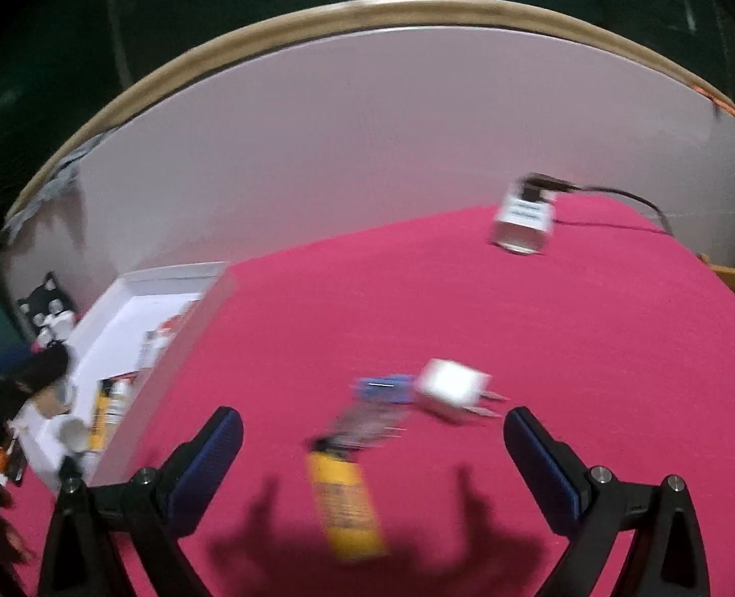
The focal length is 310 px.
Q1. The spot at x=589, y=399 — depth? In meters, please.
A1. 0.158 meters.

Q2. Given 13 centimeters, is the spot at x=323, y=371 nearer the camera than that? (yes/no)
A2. No.

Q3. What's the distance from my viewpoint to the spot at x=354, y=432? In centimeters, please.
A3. 16.7 centimeters.

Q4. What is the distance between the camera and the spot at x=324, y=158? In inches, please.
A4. 13.3 inches.

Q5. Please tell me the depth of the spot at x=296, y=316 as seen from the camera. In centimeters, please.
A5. 28.7 centimeters.

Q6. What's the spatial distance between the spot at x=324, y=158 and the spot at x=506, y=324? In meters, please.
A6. 0.267 meters.

